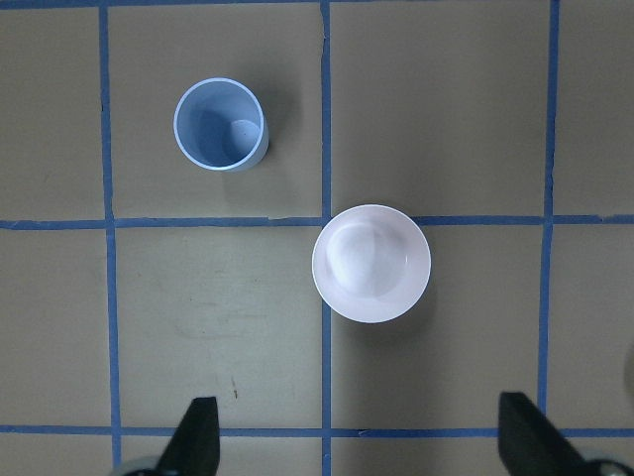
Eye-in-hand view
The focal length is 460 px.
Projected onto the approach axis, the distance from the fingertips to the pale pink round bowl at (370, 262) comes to 34.5 centimeters.
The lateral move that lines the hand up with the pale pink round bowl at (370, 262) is 4.1 centimeters to the right.
